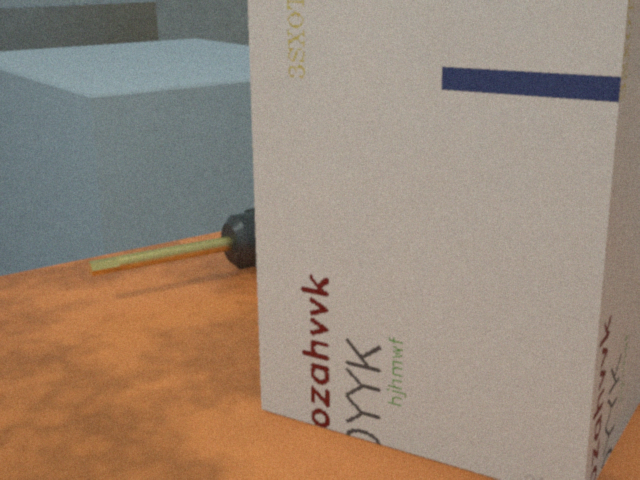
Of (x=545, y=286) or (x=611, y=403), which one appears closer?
(x=545, y=286)

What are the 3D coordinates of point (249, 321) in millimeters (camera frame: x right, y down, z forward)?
(-24, 27, 303)

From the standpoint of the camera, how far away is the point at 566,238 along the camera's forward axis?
185 millimetres

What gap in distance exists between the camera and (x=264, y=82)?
0.702 ft

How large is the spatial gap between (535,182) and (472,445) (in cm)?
6.6

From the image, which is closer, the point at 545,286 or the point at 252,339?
the point at 545,286

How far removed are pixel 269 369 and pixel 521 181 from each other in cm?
8.8

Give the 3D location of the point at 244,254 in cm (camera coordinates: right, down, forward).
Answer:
(-2.9, 0.6, 34.1)

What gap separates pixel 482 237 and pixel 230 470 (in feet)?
0.270

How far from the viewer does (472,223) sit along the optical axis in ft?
0.641

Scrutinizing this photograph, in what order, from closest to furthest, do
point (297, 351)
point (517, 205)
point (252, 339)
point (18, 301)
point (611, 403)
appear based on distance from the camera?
1. point (517, 205)
2. point (611, 403)
3. point (297, 351)
4. point (252, 339)
5. point (18, 301)

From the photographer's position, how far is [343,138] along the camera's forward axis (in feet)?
0.678

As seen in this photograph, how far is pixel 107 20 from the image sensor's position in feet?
10.053

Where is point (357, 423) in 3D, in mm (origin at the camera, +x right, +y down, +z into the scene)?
(9, 46, 227)

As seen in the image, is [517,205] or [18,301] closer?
[517,205]

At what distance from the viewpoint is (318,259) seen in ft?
0.721

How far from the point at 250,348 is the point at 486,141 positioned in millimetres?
122

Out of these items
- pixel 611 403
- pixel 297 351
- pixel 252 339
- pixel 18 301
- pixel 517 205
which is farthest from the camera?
pixel 18 301

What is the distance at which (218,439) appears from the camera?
22.9 cm

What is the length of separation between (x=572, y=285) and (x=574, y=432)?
0.111ft

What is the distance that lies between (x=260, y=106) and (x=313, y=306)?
0.167ft

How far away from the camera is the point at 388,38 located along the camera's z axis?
194 millimetres

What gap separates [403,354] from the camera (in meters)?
0.214
